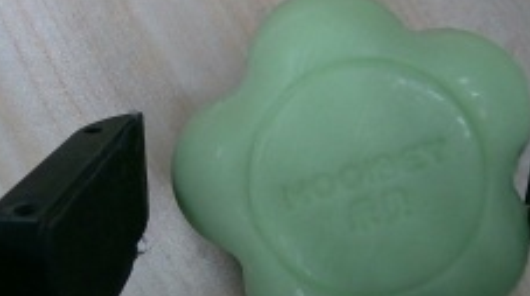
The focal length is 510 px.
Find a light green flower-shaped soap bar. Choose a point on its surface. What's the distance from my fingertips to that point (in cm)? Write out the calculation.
Where the fingertips would meet: at (326, 134), depth ≈ 11.2 cm
Light green flower-shaped soap bar: at (346, 164), depth ≈ 8.3 cm
Ahead = object depth − fingertip depth = 8.3 − 11.2 = -2.9 cm
Right of the fingertips ≈ 0.1 cm
Down from the fingertips ≈ 0.3 cm
Straight-line distance = √(ahead² + right² + down²) = √((-2.9)² + 0.1² + 0.3²) = 2.9 cm
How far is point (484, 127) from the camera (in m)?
0.084
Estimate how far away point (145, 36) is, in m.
0.116
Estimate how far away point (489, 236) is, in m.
0.084
